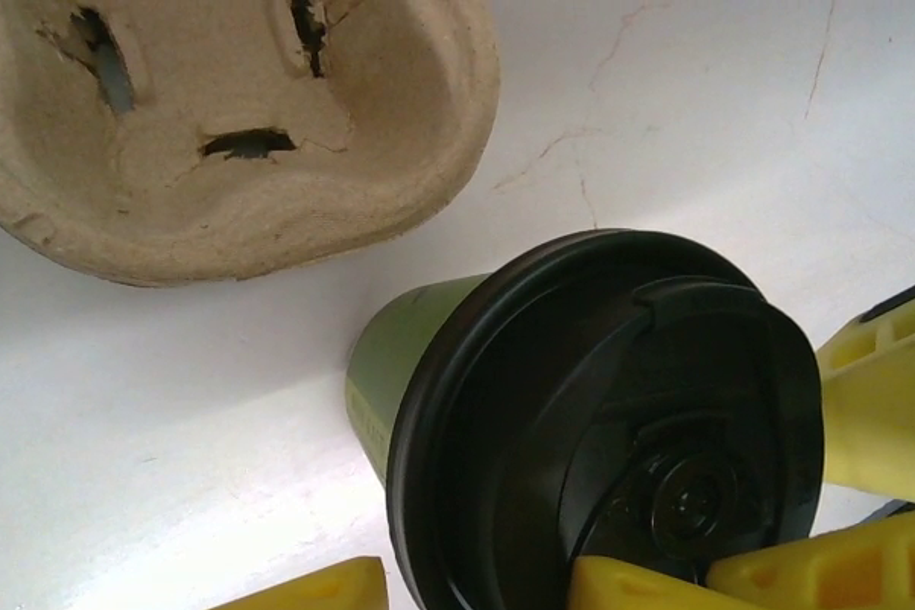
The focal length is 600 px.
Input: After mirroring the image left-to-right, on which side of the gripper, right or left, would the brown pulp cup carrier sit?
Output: right
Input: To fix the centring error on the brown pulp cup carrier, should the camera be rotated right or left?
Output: left
